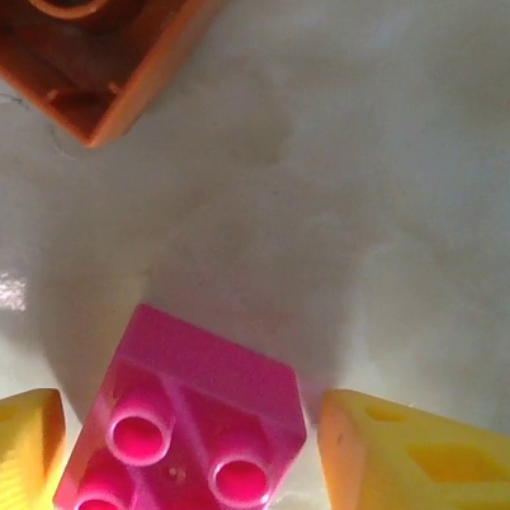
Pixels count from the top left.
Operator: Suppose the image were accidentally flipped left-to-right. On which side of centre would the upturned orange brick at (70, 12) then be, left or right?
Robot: Right
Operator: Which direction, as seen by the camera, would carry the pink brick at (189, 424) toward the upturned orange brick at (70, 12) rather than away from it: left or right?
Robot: Left
